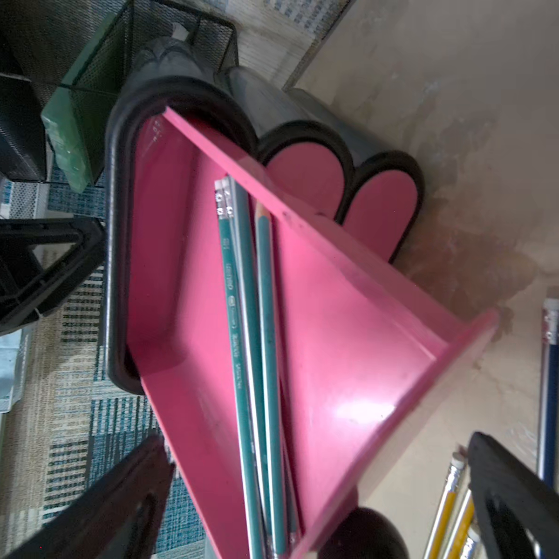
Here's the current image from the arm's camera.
Is my end effector aligned on the teal pencil at (224, 212) inside 2 inches? no
After a 2 inches push forward along its pointing axis, is the end effector still shy of the teal pencil at (224, 212)? yes
